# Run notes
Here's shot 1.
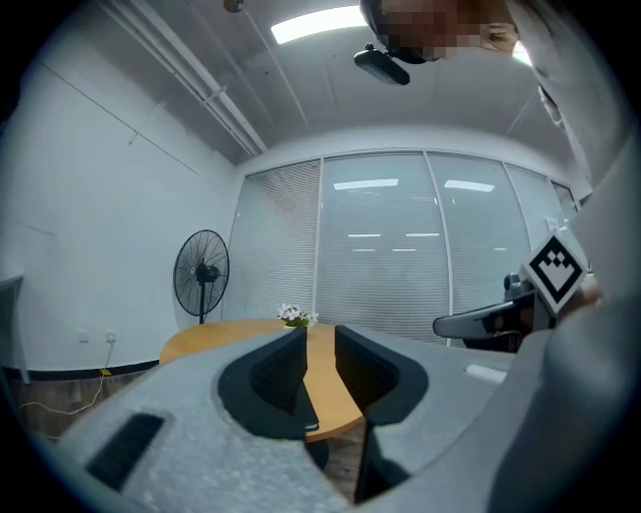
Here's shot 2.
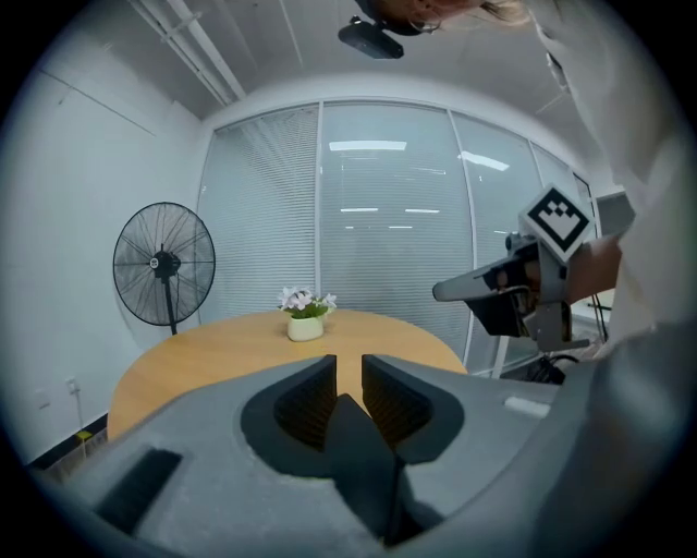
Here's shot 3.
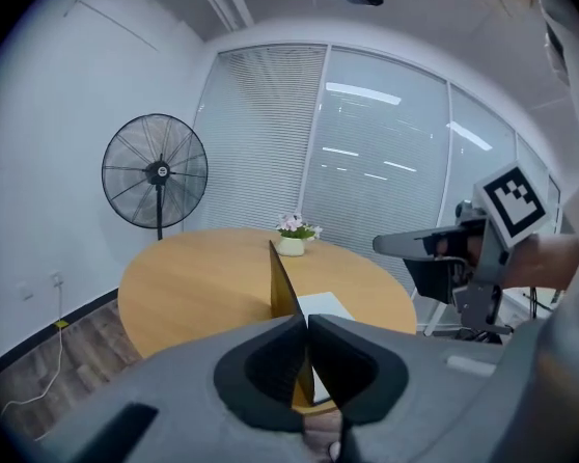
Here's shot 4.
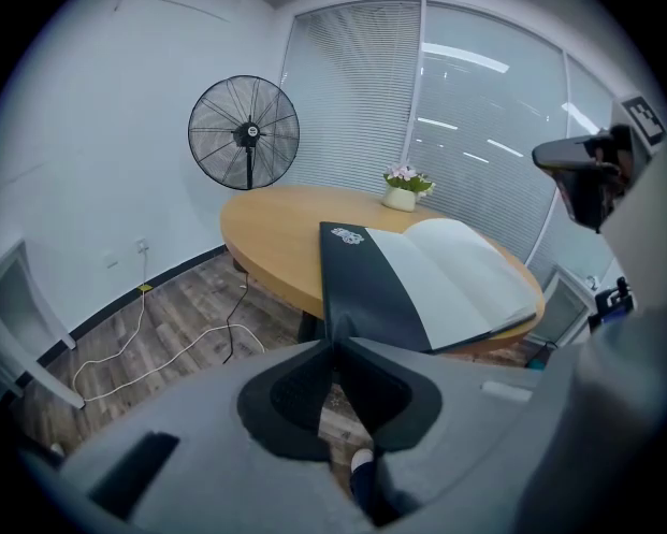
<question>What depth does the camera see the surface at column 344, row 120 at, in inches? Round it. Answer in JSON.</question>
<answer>{"answer_in": 35}</answer>
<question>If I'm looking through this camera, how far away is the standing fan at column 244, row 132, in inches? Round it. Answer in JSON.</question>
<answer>{"answer_in": 31}</answer>
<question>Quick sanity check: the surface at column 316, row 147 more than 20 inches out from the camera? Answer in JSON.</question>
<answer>{"answer": true}</answer>
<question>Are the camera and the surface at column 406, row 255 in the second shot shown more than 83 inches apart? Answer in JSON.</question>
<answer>{"answer": false}</answer>
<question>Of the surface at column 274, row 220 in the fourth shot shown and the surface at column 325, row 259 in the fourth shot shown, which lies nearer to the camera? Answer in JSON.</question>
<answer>{"answer": "surface at column 325, row 259 in the fourth shot shown"}</answer>
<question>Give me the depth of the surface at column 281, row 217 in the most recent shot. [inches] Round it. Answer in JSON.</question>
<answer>{"answer_in": 11}</answer>
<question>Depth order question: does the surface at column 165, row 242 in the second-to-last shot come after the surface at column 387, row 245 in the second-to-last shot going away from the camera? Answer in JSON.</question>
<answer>{"answer": true}</answer>
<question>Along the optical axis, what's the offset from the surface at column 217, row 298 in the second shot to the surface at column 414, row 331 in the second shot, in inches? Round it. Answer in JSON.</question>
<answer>{"answer_in": -19}</answer>
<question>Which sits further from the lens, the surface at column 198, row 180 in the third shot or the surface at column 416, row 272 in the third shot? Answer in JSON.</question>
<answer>{"answer": "surface at column 198, row 180 in the third shot"}</answer>
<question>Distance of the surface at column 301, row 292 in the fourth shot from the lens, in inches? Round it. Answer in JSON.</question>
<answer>{"answer_in": 5}</answer>
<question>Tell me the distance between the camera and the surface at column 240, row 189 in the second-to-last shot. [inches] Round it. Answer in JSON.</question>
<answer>{"answer_in": 48}</answer>
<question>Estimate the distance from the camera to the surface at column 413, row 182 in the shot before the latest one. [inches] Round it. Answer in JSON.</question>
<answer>{"answer_in": 37}</answer>
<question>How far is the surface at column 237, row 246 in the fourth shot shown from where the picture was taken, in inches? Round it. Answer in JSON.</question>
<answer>{"answer_in": 7}</answer>
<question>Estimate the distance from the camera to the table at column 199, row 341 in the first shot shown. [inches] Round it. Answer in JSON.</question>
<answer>{"answer_in": 19}</answer>
